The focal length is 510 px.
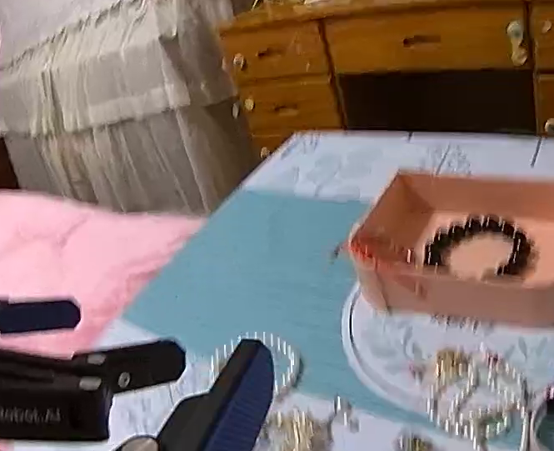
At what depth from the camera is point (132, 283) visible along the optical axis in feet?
2.56

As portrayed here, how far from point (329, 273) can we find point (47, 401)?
33.0 cm

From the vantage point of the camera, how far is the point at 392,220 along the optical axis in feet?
1.46

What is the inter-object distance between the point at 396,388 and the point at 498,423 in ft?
0.25

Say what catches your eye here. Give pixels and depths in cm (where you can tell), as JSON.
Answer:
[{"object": "pink box", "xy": [481, 296], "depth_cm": 32.5}, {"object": "black bead bracelet", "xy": [481, 245]}]

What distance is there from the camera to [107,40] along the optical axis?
5.058 ft

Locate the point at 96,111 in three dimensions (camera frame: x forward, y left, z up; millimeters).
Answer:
(1681, 649, 381)

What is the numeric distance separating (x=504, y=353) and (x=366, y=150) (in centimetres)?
35.4

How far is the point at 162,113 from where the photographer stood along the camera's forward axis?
59.32 inches

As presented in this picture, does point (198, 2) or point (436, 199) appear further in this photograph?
point (198, 2)

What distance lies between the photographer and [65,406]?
0.15 meters

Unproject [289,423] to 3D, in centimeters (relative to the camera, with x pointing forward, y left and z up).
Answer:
(33.2, -0.3, -13.4)

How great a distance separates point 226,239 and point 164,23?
1.07 m

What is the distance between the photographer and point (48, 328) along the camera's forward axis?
26.3cm

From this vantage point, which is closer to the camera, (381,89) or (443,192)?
(443,192)

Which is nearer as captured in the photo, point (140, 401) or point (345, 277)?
point (140, 401)

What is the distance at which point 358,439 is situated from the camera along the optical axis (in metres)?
0.30

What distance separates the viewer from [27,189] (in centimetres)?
241.8
